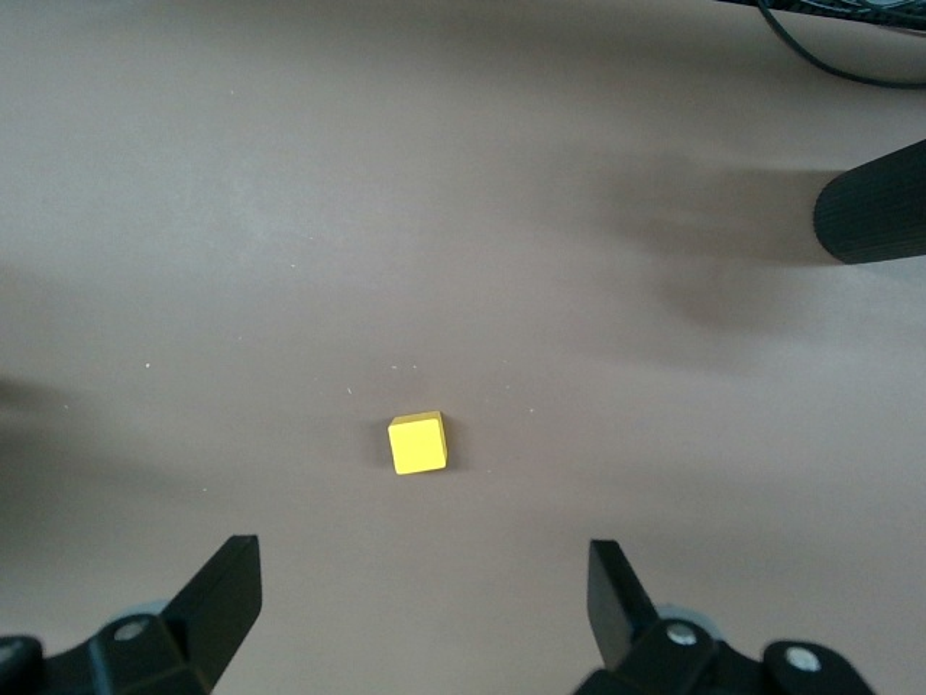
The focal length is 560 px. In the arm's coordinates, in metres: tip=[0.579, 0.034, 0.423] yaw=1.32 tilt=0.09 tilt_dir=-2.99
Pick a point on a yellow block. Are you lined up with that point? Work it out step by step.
Yellow block: pixel (415, 435)
Spot straight below the gripper: (467, 393)
Offset right in the picture: about -0.050 m
Offset up in the picture: about -0.035 m
Picture right, in the arm's axes = (cos(yaw), sin(yaw)) = (cos(1.32), sin(1.32)) = (0.248, 0.969)
Picture up, in the arm's axes = (-sin(yaw), cos(yaw)) = (-0.969, 0.248)
Move = offset right * picture right + offset up * picture up = -0.050 * (0.248, 0.969) + (-0.035) * (-0.969, 0.248) = (0.022, -0.057) m
Goal = tip + move = (0.579, 0.034) + (0.022, -0.057) = (0.601, -0.023) m
Distance to move = sqrt(0.022^2 + (-0.057)^2) = 0.061 m
Lined up (within 0.02 m)? 0.061 >= 0.02, so no
